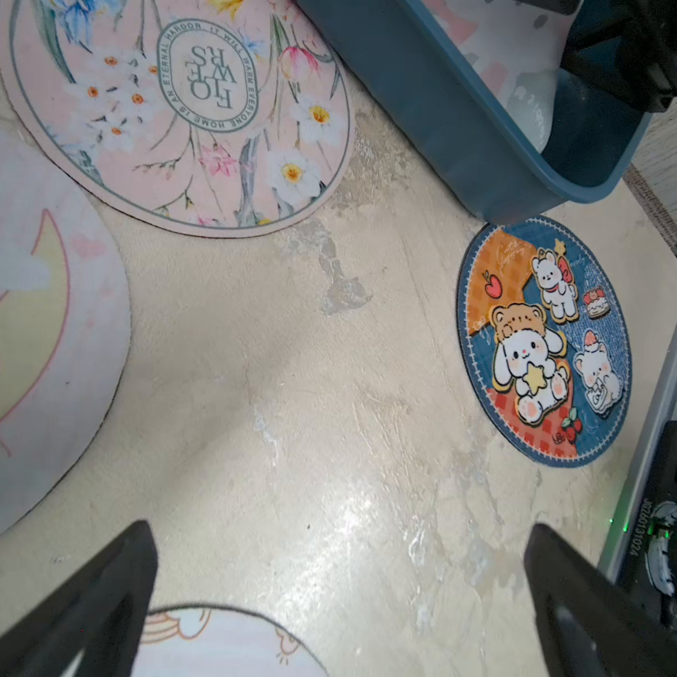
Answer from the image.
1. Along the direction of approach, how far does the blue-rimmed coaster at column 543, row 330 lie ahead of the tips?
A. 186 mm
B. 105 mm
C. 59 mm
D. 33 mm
A
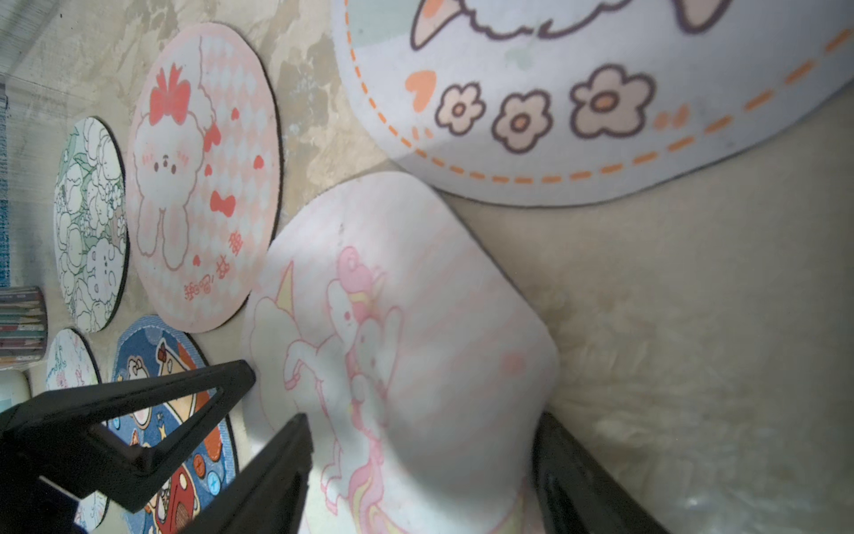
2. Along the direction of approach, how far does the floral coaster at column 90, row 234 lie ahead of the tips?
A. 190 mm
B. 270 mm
A
